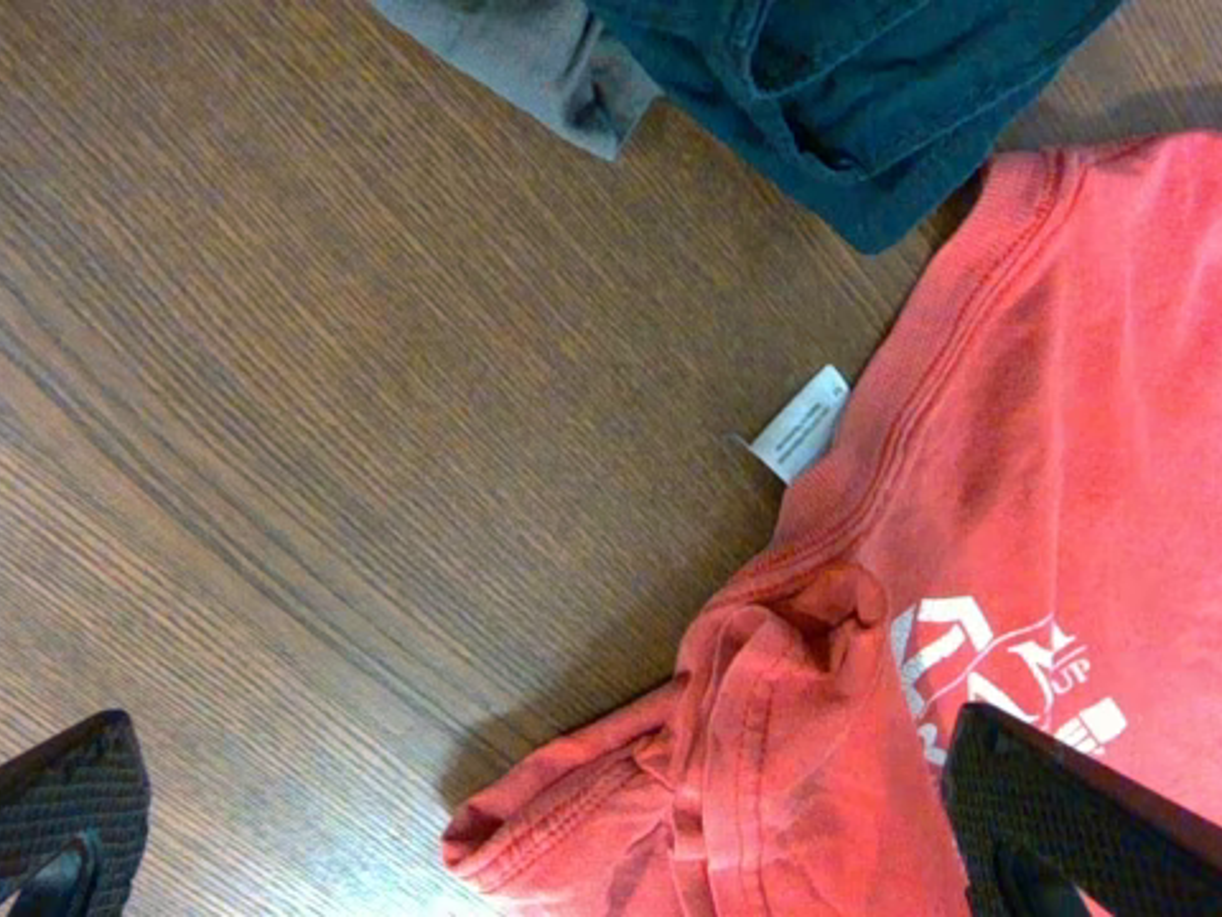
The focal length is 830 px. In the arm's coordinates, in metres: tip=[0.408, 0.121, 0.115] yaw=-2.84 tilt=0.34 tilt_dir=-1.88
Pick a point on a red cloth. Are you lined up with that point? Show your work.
Red cloth: at (1067, 551)
Where the gripper would land: (453, 504)
Gap right in the image ~ 0.190 m
Gap up in the image ~ -0.022 m
Image right, in the arm's axes = (cos(yaw), sin(yaw)) = (cos(-2.84), sin(-2.84)) = (-0.955, -0.297)
Image up, in the arm's axes = (-sin(yaw), cos(yaw)) = (0.297, -0.955)
Move = gap right * image right + gap up * image up = 0.190 * (-0.955, -0.297) + (-0.022) * (0.297, -0.955) = (-0.188, -0.035) m
Target = tip + move = (0.408, 0.121) + (-0.188, -0.035) = (0.220, 0.086) m
Length of the move = sqrt((-0.188)**2 + (-0.035)**2) = 0.191 m
Lined up (within 0.02 m)? 0.191 >= 0.02, so no
